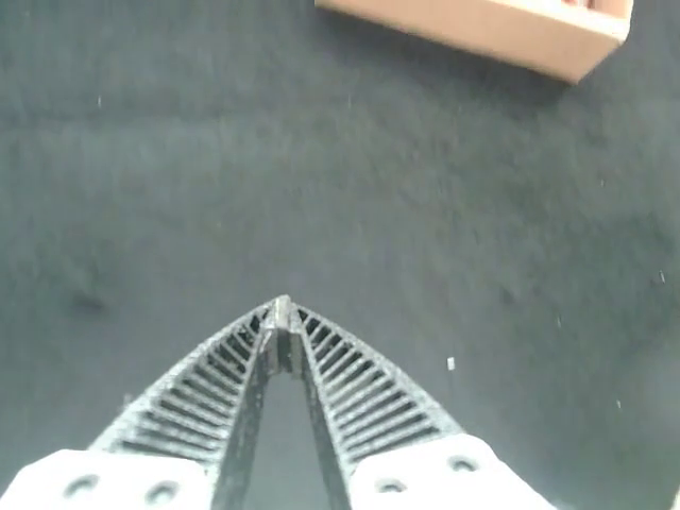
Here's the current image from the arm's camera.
Euclidean distance the spot at [414, 333] to the cardboard box seen at [499, 26]: 14 centimetres
line length the spot at [134, 375] to the spot at [388, 306]: 11 centimetres
measured depth of the spot at [388, 306]: 22 centimetres
